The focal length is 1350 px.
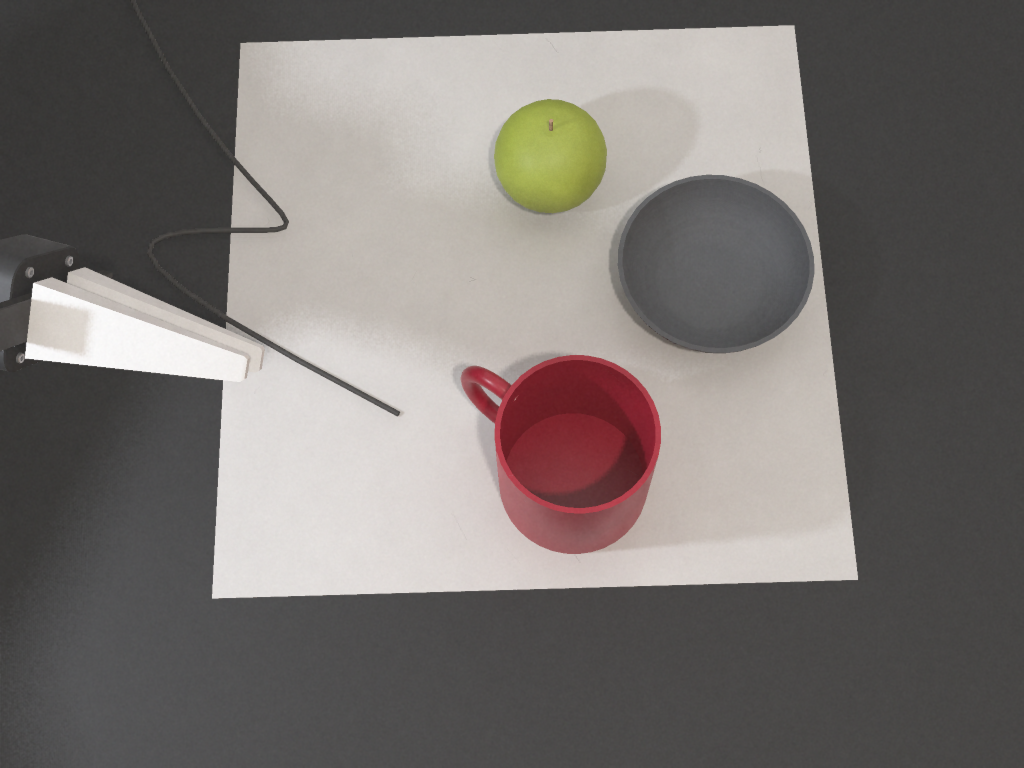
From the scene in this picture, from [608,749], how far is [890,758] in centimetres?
15.9

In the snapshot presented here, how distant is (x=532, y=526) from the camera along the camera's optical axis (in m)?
0.773

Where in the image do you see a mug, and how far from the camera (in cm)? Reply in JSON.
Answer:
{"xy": [571, 449], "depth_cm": 82.3}

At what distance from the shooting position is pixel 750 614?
31.13 inches

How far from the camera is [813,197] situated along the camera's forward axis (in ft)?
2.899

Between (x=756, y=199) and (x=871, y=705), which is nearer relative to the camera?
(x=871, y=705)

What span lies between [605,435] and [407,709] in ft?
0.659

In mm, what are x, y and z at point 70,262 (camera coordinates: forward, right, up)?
(631, -206, 57)

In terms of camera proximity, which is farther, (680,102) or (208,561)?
(680,102)

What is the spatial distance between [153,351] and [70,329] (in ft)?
0.125

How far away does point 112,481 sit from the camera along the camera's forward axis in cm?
82.5

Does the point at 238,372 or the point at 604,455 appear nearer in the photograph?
the point at 238,372

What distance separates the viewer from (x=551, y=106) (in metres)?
0.839

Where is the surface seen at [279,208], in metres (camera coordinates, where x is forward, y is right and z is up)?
(0.884, -0.152, 0.115)

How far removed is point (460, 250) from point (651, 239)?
12.3 cm

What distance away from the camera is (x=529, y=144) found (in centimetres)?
82.8

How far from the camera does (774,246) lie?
85.8cm

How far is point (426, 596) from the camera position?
79.8cm
